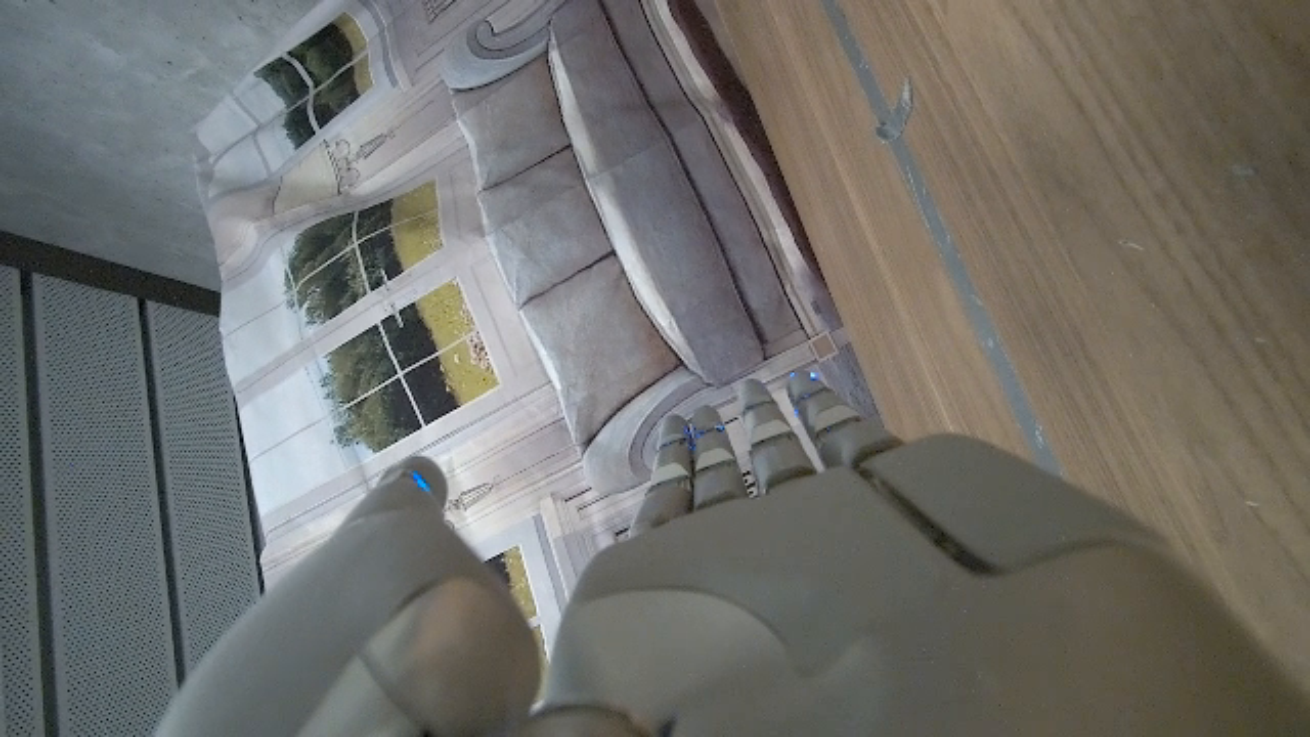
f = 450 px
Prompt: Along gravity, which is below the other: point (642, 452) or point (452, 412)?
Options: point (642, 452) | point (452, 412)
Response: point (642, 452)

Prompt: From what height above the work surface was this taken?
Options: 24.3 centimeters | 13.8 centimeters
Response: 13.8 centimeters

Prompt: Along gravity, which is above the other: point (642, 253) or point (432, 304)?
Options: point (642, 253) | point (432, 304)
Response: point (432, 304)

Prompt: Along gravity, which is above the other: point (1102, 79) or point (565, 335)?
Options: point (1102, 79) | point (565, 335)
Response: point (565, 335)

